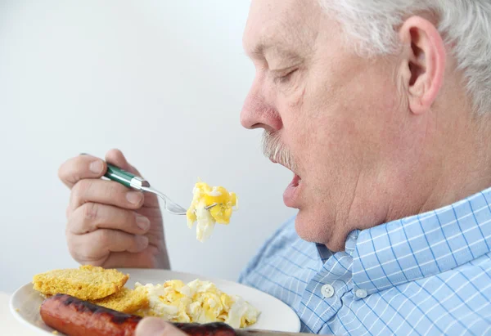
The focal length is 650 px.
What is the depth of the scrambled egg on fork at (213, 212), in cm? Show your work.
Edges: (218, 186), (202, 241)
Real size ≈ 4.9 cm
Size in pixels = √((218 − 202)² + (241 − 186)²) = 57 px
Depth = focal length × real size ÷ size in pixels = 650 × 4.9 ÷ 57 = 55.9 cm
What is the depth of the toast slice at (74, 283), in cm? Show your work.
Edges: (33, 276), (124, 285)
Real size ≈ 7.1 cm
Size in pixels = √((124 − 33)² + (285 − 276)²) = 91 px
Depth = focal length × real size ÷ size in pixels = 650 × 7.1 ÷ 91 = 50.7 cm
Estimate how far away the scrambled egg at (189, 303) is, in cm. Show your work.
Edges: (147, 296), (256, 308)
Real size ≈ 8.6 cm
Size in pixels = √((256 − 147)² + (308 − 296)²) = 110 px
Depth = focal length × real size ÷ size in pixels = 650 × 8.6 ÷ 110 = 50.8 cm
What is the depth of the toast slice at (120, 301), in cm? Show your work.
Edges: (92, 301), (145, 308)
Real size ≈ 4.1 cm
Size in pixels = √((145 − 92)² + (308 − 301)²) = 53 px
Depth = focal length × real size ÷ size in pixels = 650 × 4.1 ÷ 53 = 50.3 cm
